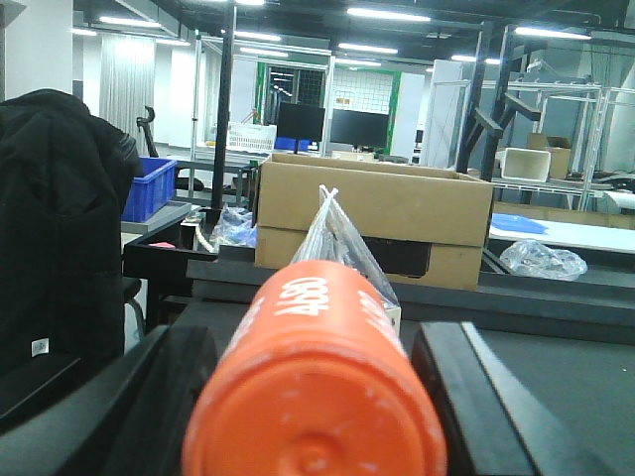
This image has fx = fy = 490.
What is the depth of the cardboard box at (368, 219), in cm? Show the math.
Actual size ≈ 44.8 cm
Endpoints: (257, 207), (485, 233)
Apparent size = √((485 − 257)² + (233 − 207)²) = 229 px
Distance from the camera = focal length × actual size / apparent size = 490 × 44.8 / 229 = 95.9 cm
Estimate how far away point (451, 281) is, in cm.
98.8
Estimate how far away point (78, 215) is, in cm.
98.2
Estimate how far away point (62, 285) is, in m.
0.976
